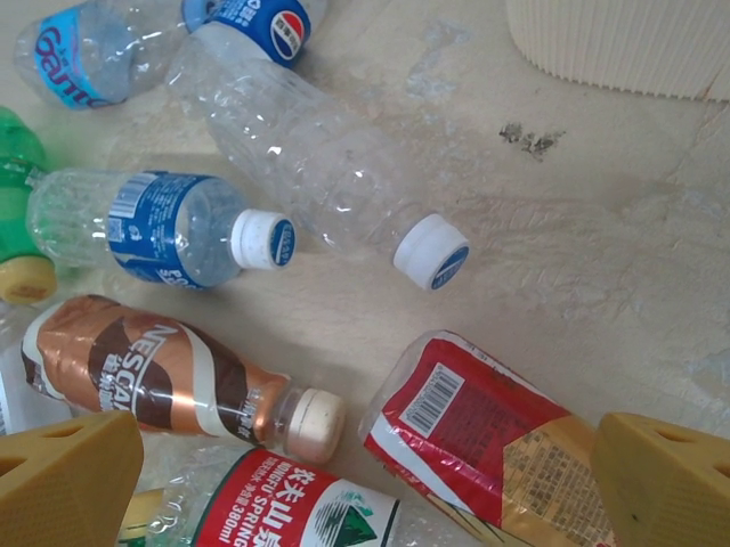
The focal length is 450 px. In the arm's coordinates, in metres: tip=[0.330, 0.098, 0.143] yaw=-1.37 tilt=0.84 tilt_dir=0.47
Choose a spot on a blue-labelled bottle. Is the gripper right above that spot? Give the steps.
Blue-labelled bottle: pixel (160, 228)
Going straight down, the gripper lands at: (421, 431)
Gap right in the image ~ -0.127 m
Gap up in the image ~ 0.093 m
Image right, in the arm's axes = (cos(yaw), sin(yaw)) = (cos(-1.37), sin(-1.37)) = (0.199, -0.980)
Image up, in the arm's axes = (-sin(yaw), cos(yaw)) = (0.980, 0.199)
Move = gap right * image right + gap up * image up = -0.127 * (0.199, -0.980) + 0.093 * (0.980, 0.199) = (0.066, 0.143) m
New position = tip + move = (0.330, 0.098) + (0.066, 0.143) = (0.396, 0.241) m
Length of the move = sqrt(0.066**2 + 0.143**2) = 0.157 m
Lined up (within 0.02 m)? 0.157 >= 0.02, so no
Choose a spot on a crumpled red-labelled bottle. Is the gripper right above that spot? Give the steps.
Crumpled red-labelled bottle: pixel (479, 439)
Going straight down, the gripper lands at: (421, 431)
Gap right in the image ~ 0.019 m
Gap up in the image ~ -0.003 m
Image right, in the arm's axes = (cos(yaw), sin(yaw)) = (cos(-1.37), sin(-1.37)) = (0.199, -0.980)
Image up, in the arm's axes = (-sin(yaw), cos(yaw)) = (0.980, 0.199)
Move = gap right * image right + gap up * image up = 0.019 * (0.199, -0.980) + (-0.003) * (0.980, 0.199) = (0.001, -0.019) m
New position = tip + move = (0.330, 0.098) + (0.001, -0.019) = (0.331, 0.079) m
Length of the move = sqrt(0.001**2 + (-0.019)**2) = 0.019 m
Lined up (within 0.02 m)? 0.019 < 0.02, so yes
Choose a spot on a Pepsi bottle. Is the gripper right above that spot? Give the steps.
Pepsi bottle: pixel (268, 23)
Going straight down, the gripper lands at: (421, 431)
Gap right in the image ~ -0.084 m
Gap up in the image ~ 0.225 m
Image right, in the arm's axes = (cos(yaw), sin(yaw)) = (cos(-1.37), sin(-1.37)) = (0.199, -0.980)
Image up, in the arm's axes = (-sin(yaw), cos(yaw)) = (0.980, 0.199)
Move = gap right * image right + gap up * image up = -0.084 * (0.199, -0.980) + 0.225 * (0.980, 0.199) = (0.204, 0.127) m
New position = tip + move = (0.330, 0.098) + (0.204, 0.127) = (0.534, 0.225) m
Length of the move = sqrt(0.204**2 + 0.127**2) = 0.240 m
Lined up (within 0.02 m)? 0.240 >= 0.02, so no
